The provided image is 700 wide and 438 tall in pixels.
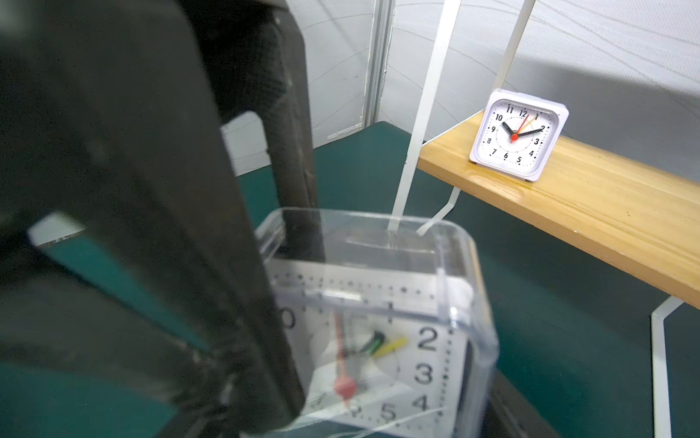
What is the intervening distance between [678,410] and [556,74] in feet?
1.435

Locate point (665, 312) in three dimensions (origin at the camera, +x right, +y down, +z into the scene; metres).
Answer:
(0.413, 0.113, 0.390)

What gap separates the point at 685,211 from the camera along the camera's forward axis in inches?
9.71

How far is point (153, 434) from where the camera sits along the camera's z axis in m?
0.241

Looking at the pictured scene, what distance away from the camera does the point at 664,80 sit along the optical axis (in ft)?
1.294

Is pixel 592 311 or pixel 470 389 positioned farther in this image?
pixel 592 311

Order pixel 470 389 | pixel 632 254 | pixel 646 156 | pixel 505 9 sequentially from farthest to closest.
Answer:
pixel 505 9
pixel 646 156
pixel 632 254
pixel 470 389

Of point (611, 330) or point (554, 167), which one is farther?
point (611, 330)

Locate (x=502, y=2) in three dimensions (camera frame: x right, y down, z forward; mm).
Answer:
(264, -351, 483)

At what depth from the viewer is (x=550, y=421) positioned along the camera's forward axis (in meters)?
0.285

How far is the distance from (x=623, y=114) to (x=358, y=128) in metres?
0.501

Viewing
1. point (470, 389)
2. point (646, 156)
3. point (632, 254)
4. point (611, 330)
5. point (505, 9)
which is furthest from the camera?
point (505, 9)

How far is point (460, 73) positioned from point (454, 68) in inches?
0.59

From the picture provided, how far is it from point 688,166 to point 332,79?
1.943 ft

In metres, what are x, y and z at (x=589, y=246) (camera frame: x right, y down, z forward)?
(0.172, 0.018, 0.212)

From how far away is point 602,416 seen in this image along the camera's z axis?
0.294 m

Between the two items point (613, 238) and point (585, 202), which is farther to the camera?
point (585, 202)

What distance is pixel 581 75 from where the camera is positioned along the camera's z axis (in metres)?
0.452

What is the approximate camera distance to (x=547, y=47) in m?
0.467

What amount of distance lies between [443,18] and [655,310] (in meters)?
0.460

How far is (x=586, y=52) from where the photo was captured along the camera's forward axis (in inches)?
17.19

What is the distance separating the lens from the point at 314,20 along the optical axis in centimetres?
50.4

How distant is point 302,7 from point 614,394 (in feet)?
2.092
